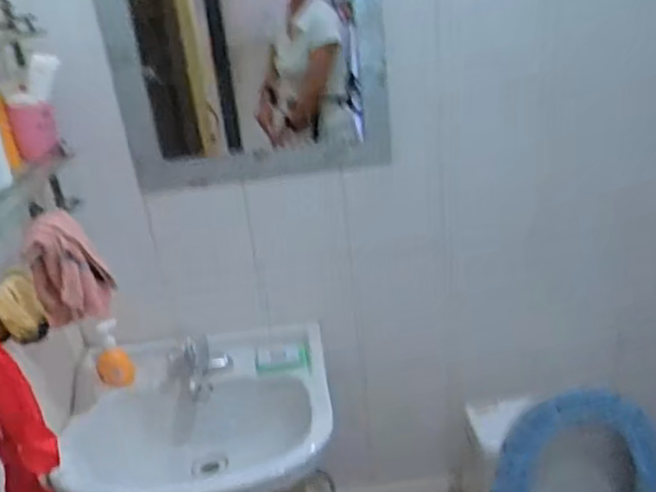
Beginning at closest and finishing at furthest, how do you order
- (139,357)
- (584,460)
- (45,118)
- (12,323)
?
(12,323) → (45,118) → (584,460) → (139,357)

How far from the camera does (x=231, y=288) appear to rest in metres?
1.422

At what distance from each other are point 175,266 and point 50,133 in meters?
0.388

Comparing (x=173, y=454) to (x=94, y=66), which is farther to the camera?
(x=173, y=454)

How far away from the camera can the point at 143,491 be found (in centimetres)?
138.9

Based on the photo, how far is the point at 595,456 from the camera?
1.213 metres

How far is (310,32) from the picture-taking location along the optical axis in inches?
98.54

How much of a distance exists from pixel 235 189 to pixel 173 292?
25.3cm

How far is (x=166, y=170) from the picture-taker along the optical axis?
1.360 m

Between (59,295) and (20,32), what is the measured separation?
1.433 feet

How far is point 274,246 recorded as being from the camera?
1420 mm

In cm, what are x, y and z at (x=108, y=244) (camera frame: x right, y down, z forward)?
(-46.2, -0.3, 141.2)

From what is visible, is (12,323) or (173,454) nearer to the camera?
(12,323)

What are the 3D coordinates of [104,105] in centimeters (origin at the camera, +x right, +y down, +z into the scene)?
(-42.8, -26.8, 128.3)

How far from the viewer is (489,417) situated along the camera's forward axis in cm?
140.1

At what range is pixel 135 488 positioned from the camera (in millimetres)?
1392

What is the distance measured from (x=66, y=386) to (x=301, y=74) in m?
1.600

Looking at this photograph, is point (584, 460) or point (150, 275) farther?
point (150, 275)

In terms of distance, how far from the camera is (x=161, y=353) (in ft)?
4.504

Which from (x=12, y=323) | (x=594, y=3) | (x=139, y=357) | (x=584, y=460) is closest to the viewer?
(x=12, y=323)

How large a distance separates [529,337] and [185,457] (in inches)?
31.94

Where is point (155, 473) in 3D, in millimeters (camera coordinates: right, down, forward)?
(-357, 472, 1394)

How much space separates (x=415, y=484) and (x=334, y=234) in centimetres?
69.3
